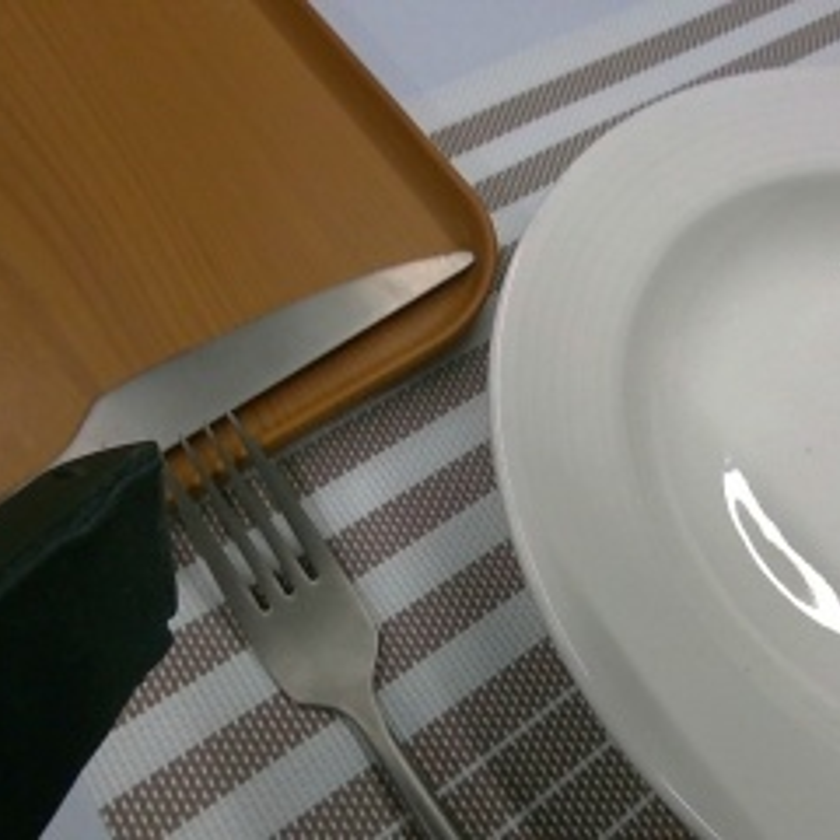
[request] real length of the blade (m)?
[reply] close to 0.107 m
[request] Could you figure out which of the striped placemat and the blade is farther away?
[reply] The farther one is the blade.
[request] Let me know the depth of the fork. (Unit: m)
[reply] Looks like 0.159 m.
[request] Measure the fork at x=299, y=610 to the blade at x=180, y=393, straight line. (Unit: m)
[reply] ~0.057 m
